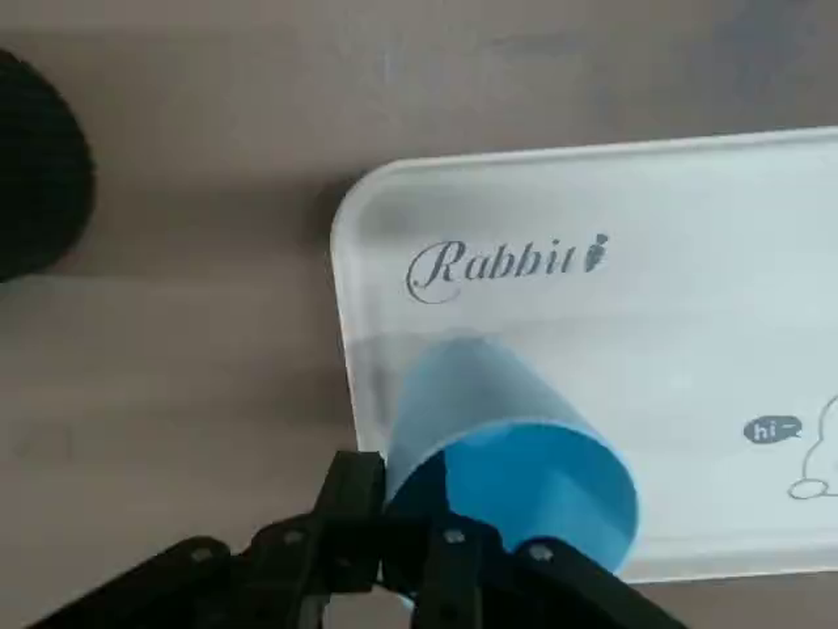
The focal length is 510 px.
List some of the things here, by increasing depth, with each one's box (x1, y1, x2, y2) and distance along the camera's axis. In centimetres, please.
1. black round object: [0, 50, 94, 282]; 18.6 cm
2. white rectangular tray: [333, 130, 838, 582]; 22.6 cm

